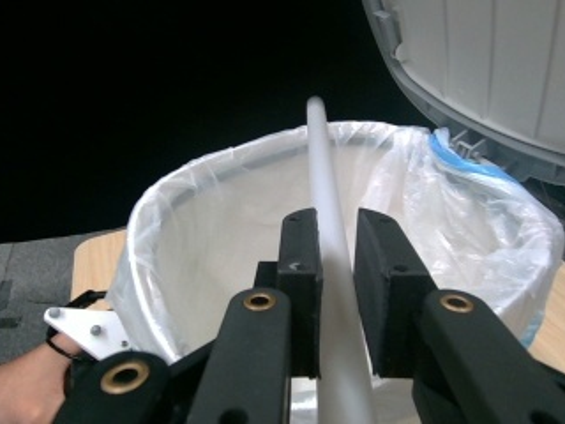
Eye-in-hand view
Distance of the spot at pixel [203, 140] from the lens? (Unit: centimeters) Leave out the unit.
121.3
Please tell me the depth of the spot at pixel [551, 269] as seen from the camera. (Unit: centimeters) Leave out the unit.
17.2
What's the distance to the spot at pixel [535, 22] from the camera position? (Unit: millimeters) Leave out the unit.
162
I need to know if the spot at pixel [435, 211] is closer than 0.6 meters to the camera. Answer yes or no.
Yes.
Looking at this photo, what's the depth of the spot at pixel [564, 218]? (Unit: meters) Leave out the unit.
1.499
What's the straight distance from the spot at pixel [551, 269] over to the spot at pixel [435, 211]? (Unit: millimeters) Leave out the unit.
85
